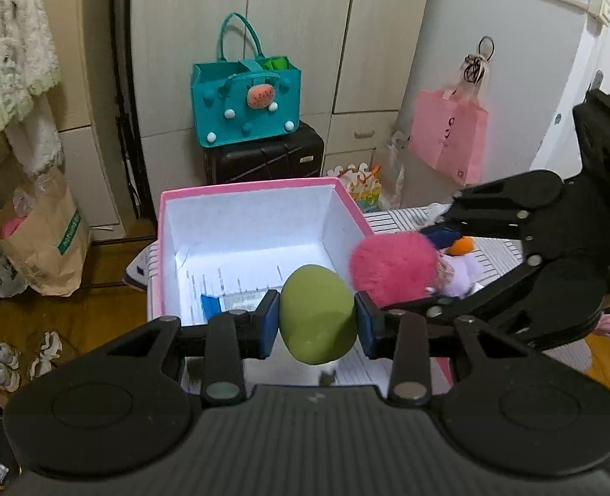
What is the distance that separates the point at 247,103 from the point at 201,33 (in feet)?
0.894

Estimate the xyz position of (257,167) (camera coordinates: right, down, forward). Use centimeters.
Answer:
(-13.7, -23.0, 89.1)

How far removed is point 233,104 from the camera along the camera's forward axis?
0.757m

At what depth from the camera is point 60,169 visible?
0.887 meters

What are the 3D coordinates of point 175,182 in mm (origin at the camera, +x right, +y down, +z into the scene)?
(-464, -225, 1056)

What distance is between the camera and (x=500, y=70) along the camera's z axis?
0.752 meters

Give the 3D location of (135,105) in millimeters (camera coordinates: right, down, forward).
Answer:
(-527, -425, 812)

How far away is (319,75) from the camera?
99.5cm

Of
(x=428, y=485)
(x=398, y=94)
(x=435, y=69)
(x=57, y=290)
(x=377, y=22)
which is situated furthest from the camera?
(x=398, y=94)

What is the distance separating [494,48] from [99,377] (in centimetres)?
116.0

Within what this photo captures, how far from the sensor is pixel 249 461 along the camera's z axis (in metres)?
0.042

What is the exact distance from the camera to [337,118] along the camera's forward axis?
1.165 metres

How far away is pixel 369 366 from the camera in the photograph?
0.324 metres

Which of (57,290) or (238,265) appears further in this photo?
(57,290)

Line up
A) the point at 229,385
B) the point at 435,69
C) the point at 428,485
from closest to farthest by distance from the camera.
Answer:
1. the point at 428,485
2. the point at 229,385
3. the point at 435,69

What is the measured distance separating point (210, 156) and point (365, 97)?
67.2cm

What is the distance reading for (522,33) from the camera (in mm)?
621

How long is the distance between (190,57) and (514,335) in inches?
38.52

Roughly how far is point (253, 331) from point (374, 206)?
1362mm

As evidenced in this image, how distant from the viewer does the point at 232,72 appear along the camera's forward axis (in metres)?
0.814

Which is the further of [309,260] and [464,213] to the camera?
[309,260]

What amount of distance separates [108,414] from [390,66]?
1318 millimetres

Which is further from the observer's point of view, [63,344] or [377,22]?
[377,22]
